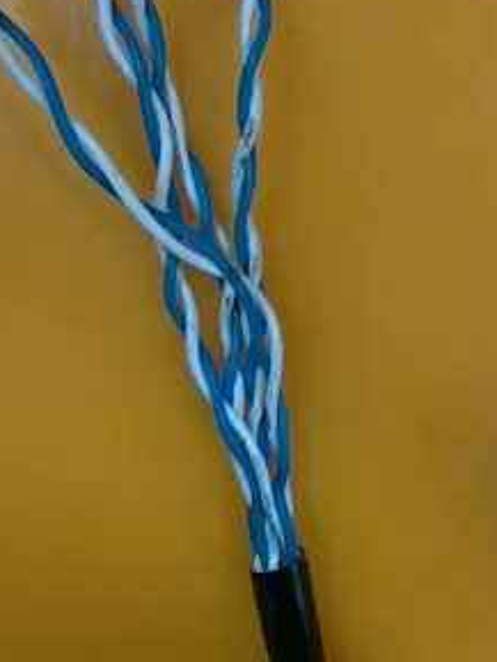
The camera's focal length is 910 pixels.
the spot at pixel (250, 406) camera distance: 3.6in
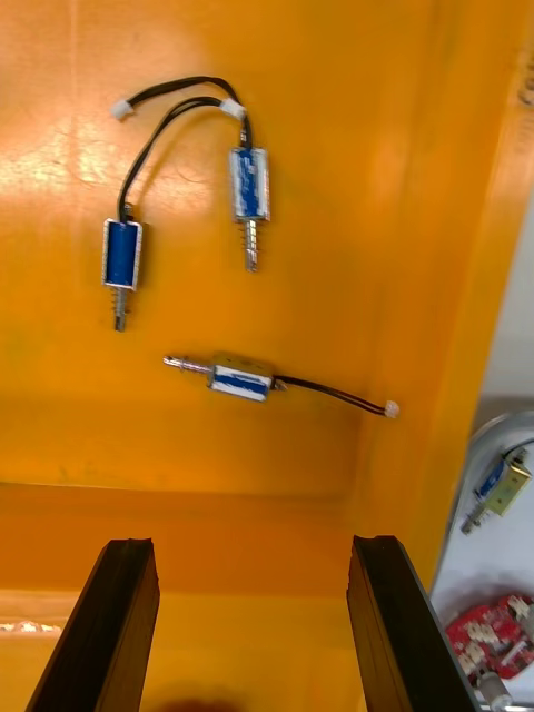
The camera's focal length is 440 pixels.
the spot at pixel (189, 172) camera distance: 7.8in
